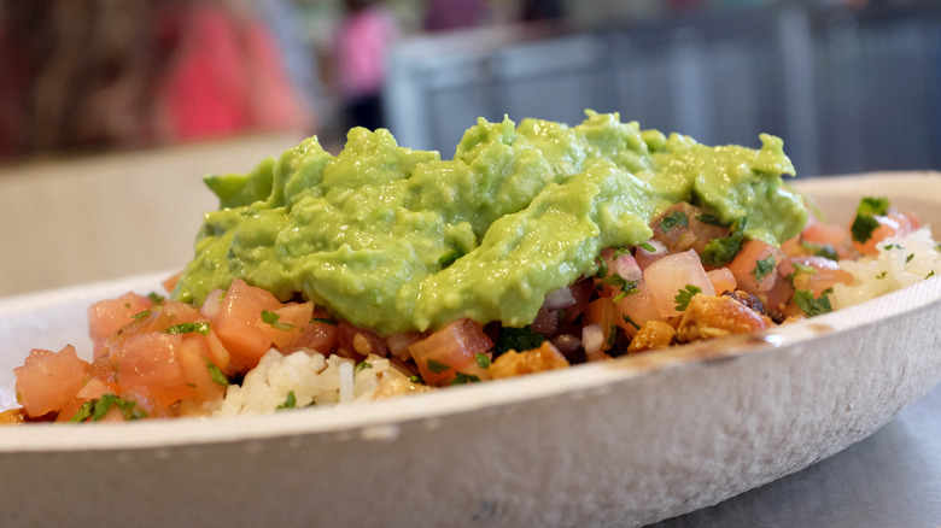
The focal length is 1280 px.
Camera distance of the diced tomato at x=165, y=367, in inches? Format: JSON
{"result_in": 8.3}
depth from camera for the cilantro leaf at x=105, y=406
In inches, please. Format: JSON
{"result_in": 8.2}
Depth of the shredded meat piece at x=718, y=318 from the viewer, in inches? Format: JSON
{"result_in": 7.9}
